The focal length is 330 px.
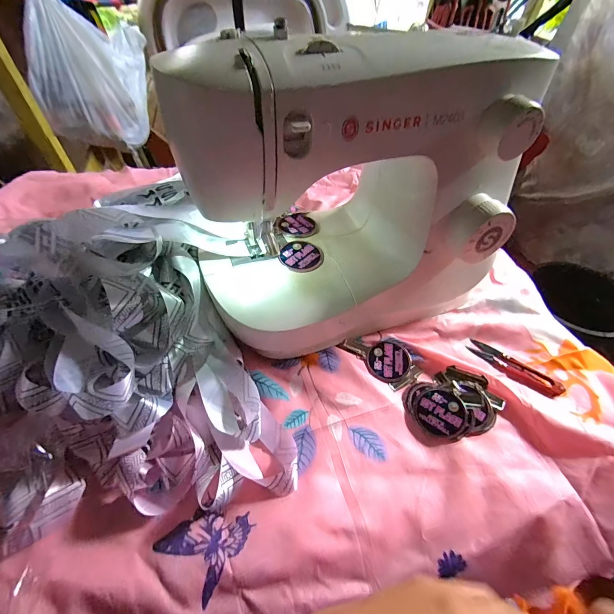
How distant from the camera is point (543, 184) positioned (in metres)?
1.289

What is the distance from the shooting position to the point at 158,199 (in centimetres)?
38.9

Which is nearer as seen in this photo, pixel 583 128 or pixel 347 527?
pixel 347 527

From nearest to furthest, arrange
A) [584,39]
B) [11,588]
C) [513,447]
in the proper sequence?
1. [11,588]
2. [513,447]
3. [584,39]

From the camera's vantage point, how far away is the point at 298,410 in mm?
344

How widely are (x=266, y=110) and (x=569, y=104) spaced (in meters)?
1.396

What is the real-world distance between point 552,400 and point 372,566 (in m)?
0.256

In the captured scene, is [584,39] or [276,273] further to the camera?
[584,39]

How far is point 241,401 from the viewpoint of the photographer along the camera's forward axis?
0.328 metres

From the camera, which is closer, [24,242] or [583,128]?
[24,242]

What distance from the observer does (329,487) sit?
0.297 m

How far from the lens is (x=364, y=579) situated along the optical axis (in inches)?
10.31

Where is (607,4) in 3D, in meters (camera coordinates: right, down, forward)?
(0.896, -0.902, 0.984)

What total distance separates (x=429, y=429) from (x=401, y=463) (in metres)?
0.047

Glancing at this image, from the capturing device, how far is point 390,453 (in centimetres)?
32.0

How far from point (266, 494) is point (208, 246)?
0.859ft

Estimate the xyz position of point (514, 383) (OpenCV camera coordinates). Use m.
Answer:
(0.233, 0.085, 0.370)

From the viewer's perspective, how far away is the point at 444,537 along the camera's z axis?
27.6 centimetres

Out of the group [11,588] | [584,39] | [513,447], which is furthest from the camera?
[584,39]

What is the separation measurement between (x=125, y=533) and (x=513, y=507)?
330 mm

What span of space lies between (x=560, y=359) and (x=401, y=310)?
0.194 metres

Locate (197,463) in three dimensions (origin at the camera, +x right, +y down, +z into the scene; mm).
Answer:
(-95, 135, 285)

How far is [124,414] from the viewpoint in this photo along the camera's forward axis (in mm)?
280
